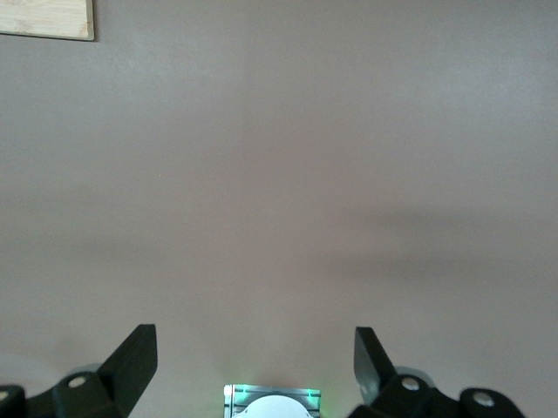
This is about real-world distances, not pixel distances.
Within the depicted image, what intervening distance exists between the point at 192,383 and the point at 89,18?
672mm

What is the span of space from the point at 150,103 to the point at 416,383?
0.549m

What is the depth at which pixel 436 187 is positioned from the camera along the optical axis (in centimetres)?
56.5

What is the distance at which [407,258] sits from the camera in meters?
0.600

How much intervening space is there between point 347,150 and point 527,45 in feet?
1.012

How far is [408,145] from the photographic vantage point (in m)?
0.548

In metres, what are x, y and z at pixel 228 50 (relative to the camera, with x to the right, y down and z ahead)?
(-0.080, -0.244, 0.514)

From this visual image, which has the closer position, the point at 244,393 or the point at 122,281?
the point at 122,281

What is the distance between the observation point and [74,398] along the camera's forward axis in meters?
0.098

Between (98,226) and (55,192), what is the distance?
0.090m

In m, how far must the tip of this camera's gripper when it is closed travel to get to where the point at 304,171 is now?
0.420

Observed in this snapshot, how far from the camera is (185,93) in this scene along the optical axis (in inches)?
20.93

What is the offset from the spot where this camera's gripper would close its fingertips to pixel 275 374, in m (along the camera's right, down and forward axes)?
(0.000, 0.267, 0.506)

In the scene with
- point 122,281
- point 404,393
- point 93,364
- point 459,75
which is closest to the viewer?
point 404,393

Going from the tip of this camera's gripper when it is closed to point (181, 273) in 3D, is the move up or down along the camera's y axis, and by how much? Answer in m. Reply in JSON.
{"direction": "down", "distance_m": 0.055}

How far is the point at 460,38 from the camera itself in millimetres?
505

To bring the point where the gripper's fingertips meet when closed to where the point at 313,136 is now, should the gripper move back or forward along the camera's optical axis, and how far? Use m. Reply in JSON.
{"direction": "forward", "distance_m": 0.382}

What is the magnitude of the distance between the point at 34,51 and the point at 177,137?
250mm

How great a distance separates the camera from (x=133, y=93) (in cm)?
53.2

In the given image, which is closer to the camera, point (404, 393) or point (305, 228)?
point (404, 393)

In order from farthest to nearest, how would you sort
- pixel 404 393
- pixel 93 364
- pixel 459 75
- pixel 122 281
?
pixel 93 364 > pixel 122 281 > pixel 459 75 > pixel 404 393

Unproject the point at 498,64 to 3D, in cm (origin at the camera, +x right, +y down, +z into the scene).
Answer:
(33.4, -22.4, 51.4)

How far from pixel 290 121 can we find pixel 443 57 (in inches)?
9.91

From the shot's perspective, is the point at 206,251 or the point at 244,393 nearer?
the point at 206,251

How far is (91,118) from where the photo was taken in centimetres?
54.4

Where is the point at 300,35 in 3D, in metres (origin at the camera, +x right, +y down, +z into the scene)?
(0.029, -0.265, 0.506)

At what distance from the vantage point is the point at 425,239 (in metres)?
0.590
